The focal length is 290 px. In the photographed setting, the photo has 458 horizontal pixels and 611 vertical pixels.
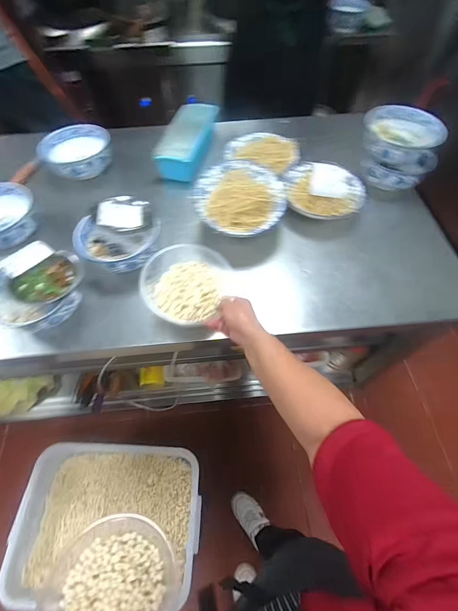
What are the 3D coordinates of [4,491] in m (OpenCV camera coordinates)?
(-0.878, 0.725, 1.139)

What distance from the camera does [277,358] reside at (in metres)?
0.413

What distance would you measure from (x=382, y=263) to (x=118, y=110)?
1.533 meters

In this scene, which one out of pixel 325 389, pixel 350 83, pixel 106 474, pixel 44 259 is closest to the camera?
pixel 325 389

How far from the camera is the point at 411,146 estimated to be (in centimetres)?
68.4

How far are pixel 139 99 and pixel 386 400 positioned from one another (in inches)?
72.49

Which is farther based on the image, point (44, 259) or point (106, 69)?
point (106, 69)

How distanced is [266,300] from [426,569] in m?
0.516

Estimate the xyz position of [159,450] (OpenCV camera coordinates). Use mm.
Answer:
(-236, 494, 994)

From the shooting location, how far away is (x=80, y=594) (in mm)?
389

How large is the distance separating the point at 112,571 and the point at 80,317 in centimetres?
48.7

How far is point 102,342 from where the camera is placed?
2.398ft

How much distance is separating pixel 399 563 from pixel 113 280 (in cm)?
67.2

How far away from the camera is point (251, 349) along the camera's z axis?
17.19 inches

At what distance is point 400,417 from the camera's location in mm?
1200

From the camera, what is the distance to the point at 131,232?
61.8cm

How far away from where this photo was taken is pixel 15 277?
0.524m

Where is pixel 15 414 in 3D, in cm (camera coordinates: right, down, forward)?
(-75.5, 38.5, 103.5)

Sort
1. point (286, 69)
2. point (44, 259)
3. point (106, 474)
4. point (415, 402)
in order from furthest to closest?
point (286, 69) → point (415, 402) → point (106, 474) → point (44, 259)

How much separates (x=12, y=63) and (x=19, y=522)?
4.718 ft

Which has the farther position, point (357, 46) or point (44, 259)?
point (357, 46)

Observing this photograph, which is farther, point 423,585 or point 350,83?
point 350,83

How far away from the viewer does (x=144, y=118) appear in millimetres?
1526
